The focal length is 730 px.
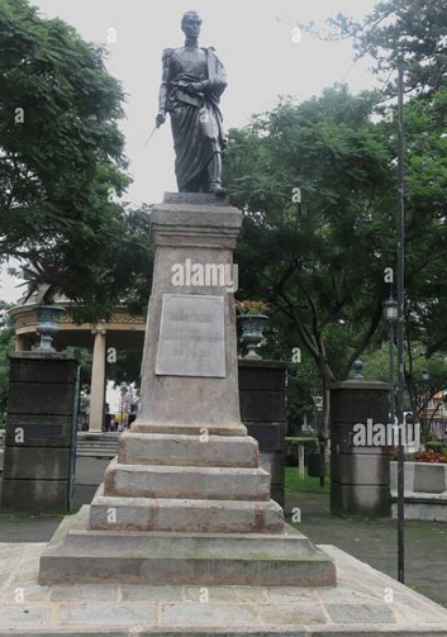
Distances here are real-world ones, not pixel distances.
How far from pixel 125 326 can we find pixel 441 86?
1724 centimetres

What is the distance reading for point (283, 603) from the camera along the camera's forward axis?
18.2ft

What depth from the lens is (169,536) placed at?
6073mm

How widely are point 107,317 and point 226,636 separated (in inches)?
640

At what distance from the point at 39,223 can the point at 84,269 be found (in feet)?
8.94

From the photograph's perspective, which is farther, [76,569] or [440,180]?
[440,180]

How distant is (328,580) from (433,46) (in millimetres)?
22562

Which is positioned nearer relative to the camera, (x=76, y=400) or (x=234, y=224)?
(x=234, y=224)

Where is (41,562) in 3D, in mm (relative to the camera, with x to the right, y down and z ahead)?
(-1458, 1952, 5804)

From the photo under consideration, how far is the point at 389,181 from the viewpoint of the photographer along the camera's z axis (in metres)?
16.3

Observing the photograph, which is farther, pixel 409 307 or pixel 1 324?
pixel 1 324

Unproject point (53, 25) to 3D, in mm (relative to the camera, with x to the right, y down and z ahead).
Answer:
(-3699, -6379, 15619)

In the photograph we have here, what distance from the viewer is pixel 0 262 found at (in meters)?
20.8

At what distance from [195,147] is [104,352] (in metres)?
27.3

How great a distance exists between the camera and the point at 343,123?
16.9 meters

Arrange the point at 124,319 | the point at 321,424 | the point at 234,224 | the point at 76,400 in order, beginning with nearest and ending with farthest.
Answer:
1. the point at 234,224
2. the point at 76,400
3. the point at 321,424
4. the point at 124,319

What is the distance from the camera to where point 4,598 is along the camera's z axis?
5.54 meters

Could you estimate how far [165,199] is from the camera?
7.87 m

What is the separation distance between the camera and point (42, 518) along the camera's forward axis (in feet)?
45.2

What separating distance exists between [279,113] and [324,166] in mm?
1869

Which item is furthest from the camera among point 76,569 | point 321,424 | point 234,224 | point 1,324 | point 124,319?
point 1,324

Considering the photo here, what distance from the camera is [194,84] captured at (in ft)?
26.1

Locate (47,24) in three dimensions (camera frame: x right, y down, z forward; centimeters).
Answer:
(-381, -636, 1551)
